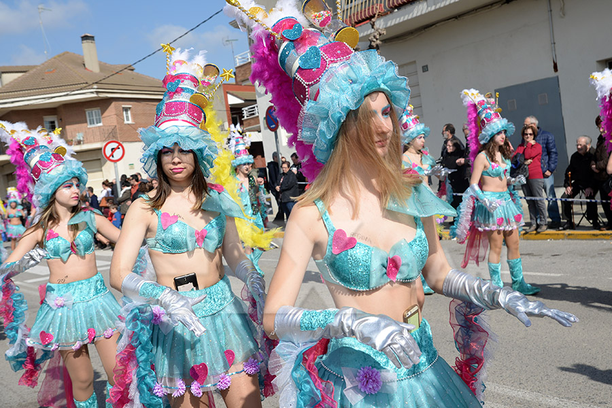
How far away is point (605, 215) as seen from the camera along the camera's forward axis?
10211mm

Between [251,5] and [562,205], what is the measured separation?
9.39 m

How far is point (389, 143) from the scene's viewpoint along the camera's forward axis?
2.27 metres

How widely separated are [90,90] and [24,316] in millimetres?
30981

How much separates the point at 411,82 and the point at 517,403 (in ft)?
44.5

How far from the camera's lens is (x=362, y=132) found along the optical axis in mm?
2184

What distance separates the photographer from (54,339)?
4.46 metres

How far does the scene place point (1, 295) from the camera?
5.13 metres

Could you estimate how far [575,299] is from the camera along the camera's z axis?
6.11m

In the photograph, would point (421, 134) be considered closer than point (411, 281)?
No

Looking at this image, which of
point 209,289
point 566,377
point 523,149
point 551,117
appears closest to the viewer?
point 209,289

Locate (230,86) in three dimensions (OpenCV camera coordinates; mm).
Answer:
(-4646, -7230, 34188)

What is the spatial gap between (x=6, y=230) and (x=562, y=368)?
1432 cm

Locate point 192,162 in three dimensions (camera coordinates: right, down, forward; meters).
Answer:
(-0.70, -0.25, 3.46)

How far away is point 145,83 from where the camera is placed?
37.6m

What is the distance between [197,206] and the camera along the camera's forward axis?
3.45m

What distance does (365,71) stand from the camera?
2205 mm

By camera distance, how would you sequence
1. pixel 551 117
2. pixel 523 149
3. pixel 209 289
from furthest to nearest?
pixel 551 117, pixel 523 149, pixel 209 289

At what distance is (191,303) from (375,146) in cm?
134

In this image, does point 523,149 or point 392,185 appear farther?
point 523,149

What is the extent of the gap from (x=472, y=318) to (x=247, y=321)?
146cm

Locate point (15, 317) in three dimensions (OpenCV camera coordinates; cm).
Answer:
(-256, 100, 492)

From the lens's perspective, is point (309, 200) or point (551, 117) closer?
point (309, 200)
